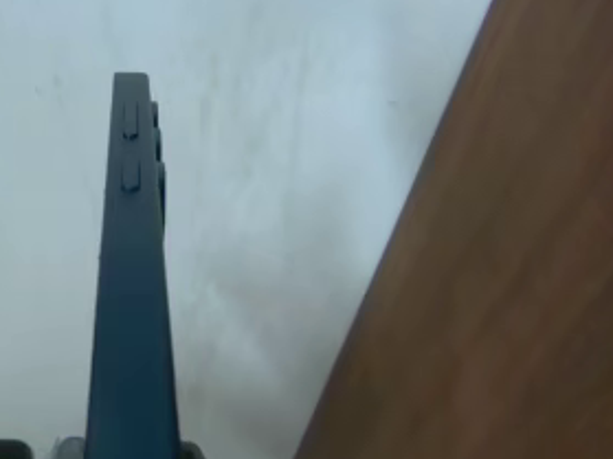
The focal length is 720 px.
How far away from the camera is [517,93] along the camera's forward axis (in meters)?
0.398

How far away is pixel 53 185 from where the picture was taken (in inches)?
16.13

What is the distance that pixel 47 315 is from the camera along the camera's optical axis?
496 millimetres

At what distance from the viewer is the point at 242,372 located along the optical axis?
0.622m

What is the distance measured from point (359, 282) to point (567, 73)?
9.85 inches

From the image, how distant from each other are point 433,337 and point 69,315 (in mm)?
252

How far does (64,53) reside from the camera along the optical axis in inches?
13.71

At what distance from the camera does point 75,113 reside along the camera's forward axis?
1.238 feet

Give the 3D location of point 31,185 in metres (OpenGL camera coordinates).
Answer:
(-0.164, 0.026, -0.405)

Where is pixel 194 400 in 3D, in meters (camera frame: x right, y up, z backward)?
(-0.101, -0.154, -0.636)

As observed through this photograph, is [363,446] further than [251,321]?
Yes

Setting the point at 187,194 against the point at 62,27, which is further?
the point at 187,194

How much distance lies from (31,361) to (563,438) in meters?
0.366

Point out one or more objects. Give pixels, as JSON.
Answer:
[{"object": "phone", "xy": [135, 326]}]

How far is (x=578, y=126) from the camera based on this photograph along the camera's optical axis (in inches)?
14.11

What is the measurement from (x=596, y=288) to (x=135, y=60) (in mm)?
245

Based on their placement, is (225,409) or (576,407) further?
(225,409)

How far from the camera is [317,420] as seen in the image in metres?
0.706
